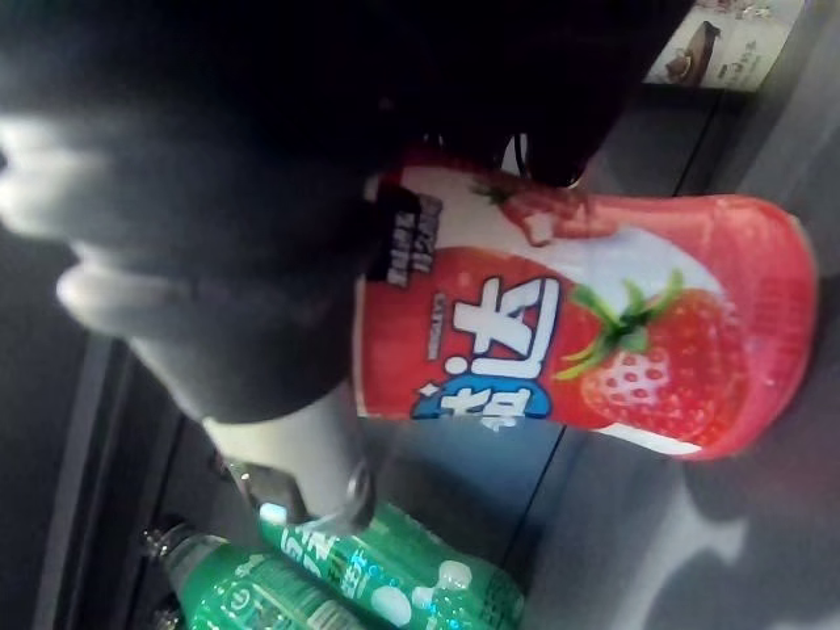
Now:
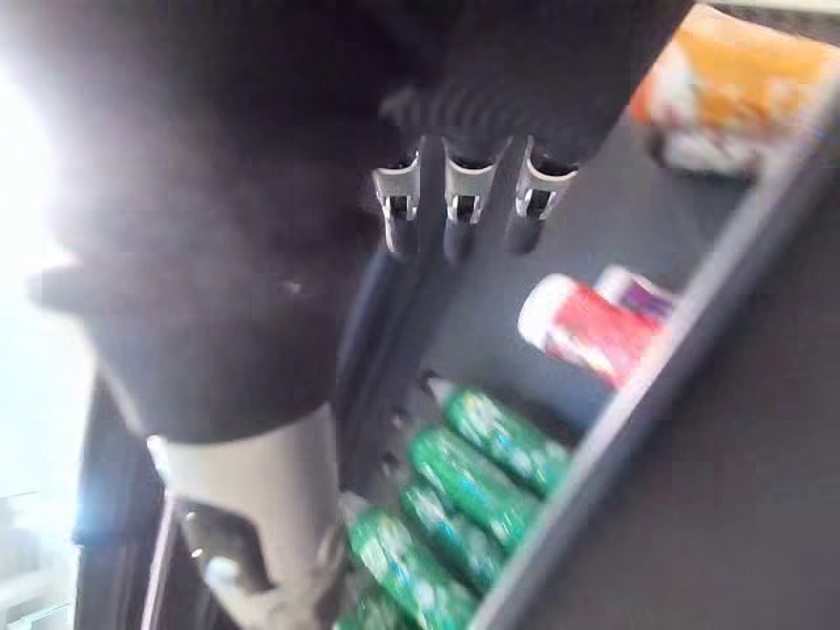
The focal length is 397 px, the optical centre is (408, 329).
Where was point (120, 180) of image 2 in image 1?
moved
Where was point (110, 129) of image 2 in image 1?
moved
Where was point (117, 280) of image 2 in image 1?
moved
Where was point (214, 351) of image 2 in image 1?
moved
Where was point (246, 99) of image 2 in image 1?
on the gripper
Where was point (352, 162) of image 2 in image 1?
on the gripper
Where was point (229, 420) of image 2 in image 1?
on the gripper
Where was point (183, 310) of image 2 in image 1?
moved
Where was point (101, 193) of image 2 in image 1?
moved
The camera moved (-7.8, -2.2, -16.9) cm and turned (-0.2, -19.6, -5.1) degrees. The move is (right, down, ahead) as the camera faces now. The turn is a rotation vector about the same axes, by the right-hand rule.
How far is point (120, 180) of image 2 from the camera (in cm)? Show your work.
Match in image 1: it moved, so can't triangulate
Estimated depth ≈ 4.8 cm
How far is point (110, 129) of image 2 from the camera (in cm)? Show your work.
Match in image 1: it moved, so can't triangulate
Estimated depth ≈ 4.4 cm
